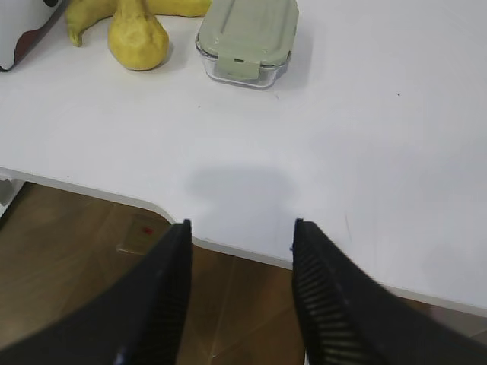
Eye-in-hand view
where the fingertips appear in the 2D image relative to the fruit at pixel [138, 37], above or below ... Below.
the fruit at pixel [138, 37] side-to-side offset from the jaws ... Left 10.5 centimetres.
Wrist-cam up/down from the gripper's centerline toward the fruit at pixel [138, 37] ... Up.
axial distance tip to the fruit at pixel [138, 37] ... 32.8 centimetres.
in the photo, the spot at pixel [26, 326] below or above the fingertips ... Below.
